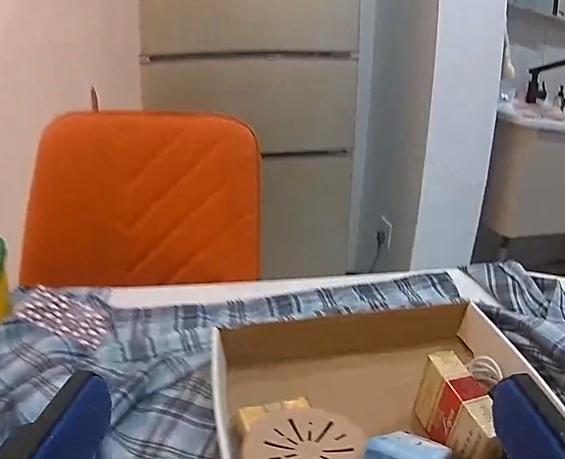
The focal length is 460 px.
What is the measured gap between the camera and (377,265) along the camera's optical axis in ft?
5.445

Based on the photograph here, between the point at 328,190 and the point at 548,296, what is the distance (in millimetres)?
755

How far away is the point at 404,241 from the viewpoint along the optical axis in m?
1.449

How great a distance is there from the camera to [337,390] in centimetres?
35.4

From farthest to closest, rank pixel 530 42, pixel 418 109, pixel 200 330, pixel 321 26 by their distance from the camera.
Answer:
1. pixel 530 42
2. pixel 418 109
3. pixel 321 26
4. pixel 200 330

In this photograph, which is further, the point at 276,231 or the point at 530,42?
the point at 530,42

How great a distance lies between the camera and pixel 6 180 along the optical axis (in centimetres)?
146.3

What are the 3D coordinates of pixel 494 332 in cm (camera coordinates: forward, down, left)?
(36.4, 9.0, -18.6)

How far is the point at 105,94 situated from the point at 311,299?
1.254 m

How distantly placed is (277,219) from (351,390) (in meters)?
0.840

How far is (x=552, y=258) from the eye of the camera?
6.934 ft

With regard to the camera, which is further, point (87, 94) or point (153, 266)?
point (87, 94)

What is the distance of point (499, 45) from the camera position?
1171 mm

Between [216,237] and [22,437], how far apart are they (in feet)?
1.524

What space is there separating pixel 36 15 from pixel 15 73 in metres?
0.212

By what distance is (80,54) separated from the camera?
135.4cm

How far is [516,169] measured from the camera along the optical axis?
1.366 meters

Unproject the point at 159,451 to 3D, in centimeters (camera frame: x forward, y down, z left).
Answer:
(29.4, 15.9, 9.0)

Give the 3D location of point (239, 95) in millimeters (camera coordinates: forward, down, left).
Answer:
(1035, -313, 101)

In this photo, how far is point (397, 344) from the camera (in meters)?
0.406

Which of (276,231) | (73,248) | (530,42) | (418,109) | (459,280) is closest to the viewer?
(459,280)

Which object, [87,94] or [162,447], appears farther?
[87,94]

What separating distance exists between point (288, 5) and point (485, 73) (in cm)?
63.3
